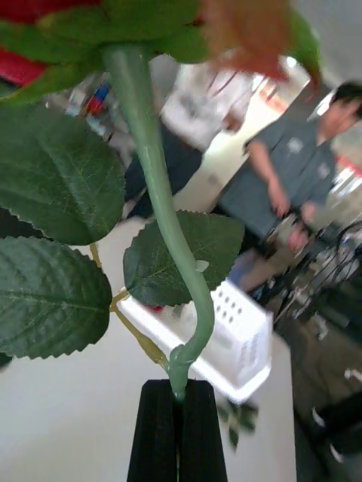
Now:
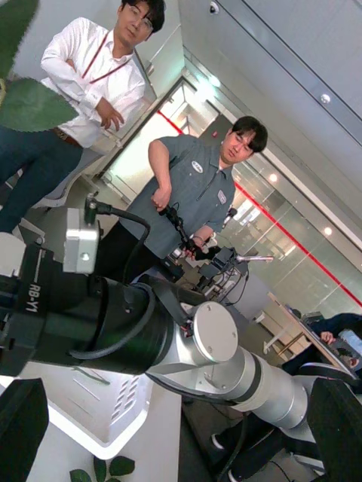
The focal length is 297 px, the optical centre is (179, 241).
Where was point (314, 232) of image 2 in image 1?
out of view
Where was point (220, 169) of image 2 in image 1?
[321, 143]
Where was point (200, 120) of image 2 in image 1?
[289, 88]
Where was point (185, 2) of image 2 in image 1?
out of view
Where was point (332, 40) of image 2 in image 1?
out of view
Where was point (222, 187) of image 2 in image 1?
[323, 162]
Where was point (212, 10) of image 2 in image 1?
out of view
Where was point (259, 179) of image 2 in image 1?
[360, 145]
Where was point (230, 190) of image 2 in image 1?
[331, 162]
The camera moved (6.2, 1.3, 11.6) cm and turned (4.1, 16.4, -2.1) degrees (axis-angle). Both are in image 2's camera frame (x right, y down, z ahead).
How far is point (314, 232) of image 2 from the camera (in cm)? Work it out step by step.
Match in image 1: out of view, so can't triangulate
Depth by eye ≈ 438.5 cm
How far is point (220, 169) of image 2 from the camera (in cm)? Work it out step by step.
Match in image 1: (321, 143)
Lens distortion: small
Without the rotation = (321, 143) rotated by (-4.1, -16.4, 2.1) degrees = (228, 177)
Disparity in x = 228 − 220 = 8 px, too small to triangulate
Depth by eye ≈ 159.4 cm
